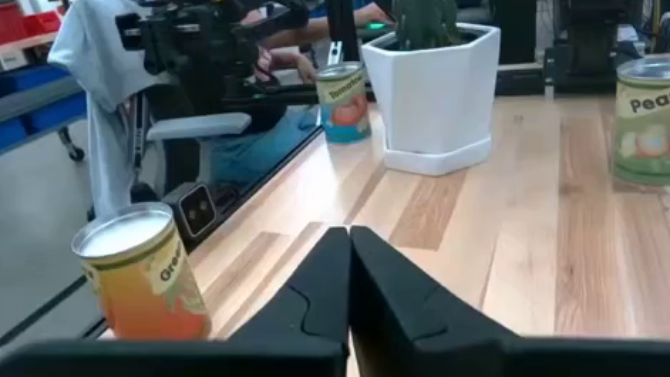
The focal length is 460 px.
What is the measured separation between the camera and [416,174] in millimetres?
527

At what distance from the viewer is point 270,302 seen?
0.070 metres

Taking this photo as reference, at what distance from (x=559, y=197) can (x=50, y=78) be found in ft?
11.097

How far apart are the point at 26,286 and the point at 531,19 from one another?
7.697 feet

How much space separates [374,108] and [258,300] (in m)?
0.468

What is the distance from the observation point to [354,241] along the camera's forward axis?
0.097 m

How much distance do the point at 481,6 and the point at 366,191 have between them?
792 millimetres

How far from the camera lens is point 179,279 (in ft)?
1.030

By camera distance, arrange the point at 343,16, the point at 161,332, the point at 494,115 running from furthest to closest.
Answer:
the point at 343,16 → the point at 494,115 → the point at 161,332

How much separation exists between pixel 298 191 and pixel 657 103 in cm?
35.3

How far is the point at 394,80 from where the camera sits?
0.477m

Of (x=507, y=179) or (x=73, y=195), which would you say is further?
(x=73, y=195)

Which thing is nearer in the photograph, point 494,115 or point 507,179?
point 507,179

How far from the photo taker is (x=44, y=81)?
9.578 feet

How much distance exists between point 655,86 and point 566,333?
0.778 ft

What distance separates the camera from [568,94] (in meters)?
0.668

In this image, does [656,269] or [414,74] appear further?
[414,74]

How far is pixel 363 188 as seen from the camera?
1.705 feet

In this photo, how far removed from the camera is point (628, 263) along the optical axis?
1.131 feet

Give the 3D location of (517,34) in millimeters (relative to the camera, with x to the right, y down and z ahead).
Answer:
(404, -343, 1039)

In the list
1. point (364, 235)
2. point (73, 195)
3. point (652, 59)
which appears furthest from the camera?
point (73, 195)

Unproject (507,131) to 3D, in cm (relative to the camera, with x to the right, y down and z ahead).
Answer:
(21.4, -7.2, 58.9)

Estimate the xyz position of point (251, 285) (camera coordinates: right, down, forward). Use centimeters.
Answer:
(-7.2, 8.3, 39.4)
